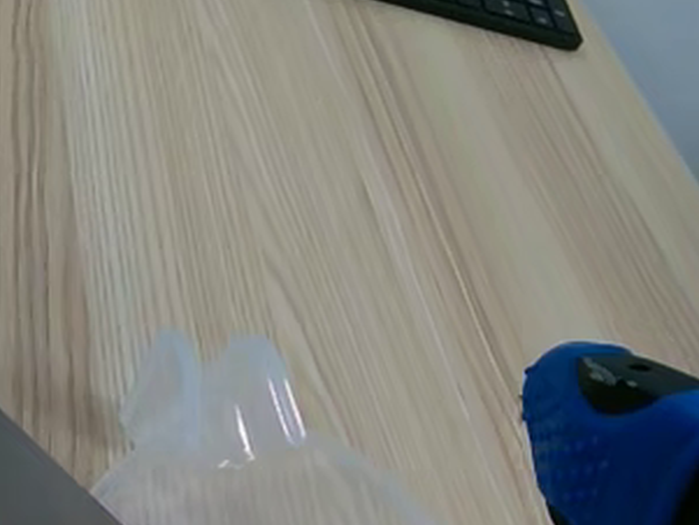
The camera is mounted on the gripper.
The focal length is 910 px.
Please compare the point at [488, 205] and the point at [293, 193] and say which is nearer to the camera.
point at [293, 193]
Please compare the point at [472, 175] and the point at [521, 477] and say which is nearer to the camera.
point at [521, 477]
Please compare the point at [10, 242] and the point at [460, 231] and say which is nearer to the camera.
point at [10, 242]
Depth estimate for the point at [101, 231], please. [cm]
33.6
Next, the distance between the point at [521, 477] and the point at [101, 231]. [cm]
18.6
